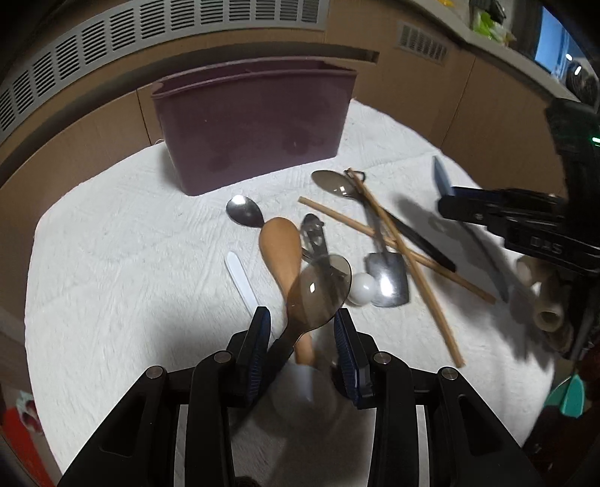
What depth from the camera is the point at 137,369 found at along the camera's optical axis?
0.362 ft

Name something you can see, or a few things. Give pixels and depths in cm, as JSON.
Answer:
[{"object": "wooden spoon", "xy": [281, 251], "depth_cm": 16.1}, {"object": "maroon utensil holder", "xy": [255, 124], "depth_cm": 17.2}, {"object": "shovel-shaped steel spoon", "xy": [388, 281], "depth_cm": 16.4}, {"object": "black-handled knife", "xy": [423, 240], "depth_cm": 19.0}, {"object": "white handle", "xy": [240, 281], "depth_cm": 15.6}, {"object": "can opener", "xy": [315, 232], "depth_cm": 18.1}]

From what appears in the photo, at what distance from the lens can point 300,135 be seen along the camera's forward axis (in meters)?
0.205

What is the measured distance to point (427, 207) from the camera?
0.722 feet

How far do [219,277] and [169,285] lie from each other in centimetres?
3.9

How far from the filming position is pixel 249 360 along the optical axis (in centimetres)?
7.7

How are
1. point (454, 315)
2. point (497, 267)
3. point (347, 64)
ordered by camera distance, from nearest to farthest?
1. point (454, 315)
2. point (497, 267)
3. point (347, 64)

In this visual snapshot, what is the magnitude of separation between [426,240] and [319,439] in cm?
18.2

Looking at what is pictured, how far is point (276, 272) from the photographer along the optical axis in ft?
0.513

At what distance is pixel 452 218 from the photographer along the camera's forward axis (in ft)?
0.506

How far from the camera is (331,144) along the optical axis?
0.235 m

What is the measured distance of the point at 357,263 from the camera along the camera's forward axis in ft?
0.567

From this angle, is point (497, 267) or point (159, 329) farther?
point (497, 267)

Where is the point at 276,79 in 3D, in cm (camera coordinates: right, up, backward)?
(-2.0, 13.9, -14.5)

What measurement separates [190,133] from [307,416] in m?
0.214

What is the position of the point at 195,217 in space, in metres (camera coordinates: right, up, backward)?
(-0.092, 0.032, -0.186)

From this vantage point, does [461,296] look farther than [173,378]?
Yes

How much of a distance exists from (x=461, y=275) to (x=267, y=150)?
0.217 metres
